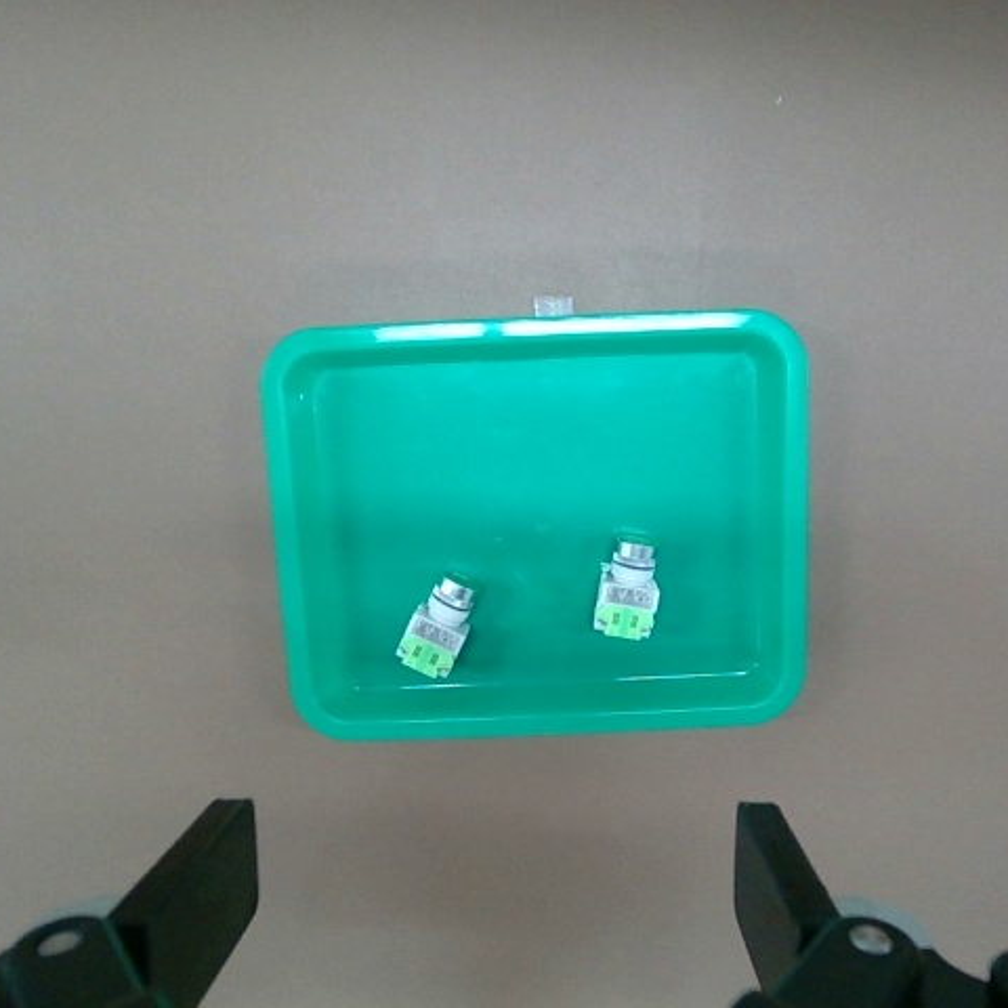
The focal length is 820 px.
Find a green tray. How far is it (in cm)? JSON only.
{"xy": [490, 450], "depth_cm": 52.9}
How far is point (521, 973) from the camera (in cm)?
59.2
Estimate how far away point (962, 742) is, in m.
0.564
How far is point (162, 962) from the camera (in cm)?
11.4
